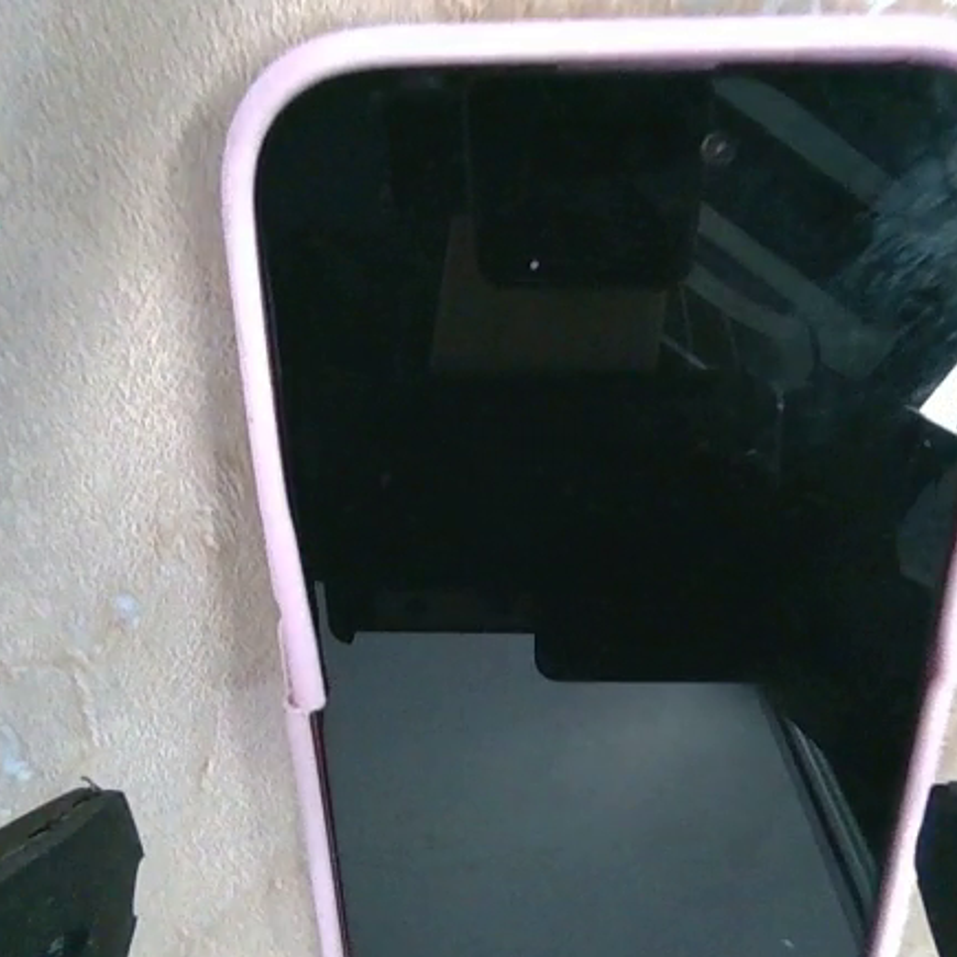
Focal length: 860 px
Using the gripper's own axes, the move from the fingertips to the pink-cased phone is 1.0 centimeters to the right, 7.8 centimeters up and 2.0 centimeters forward.
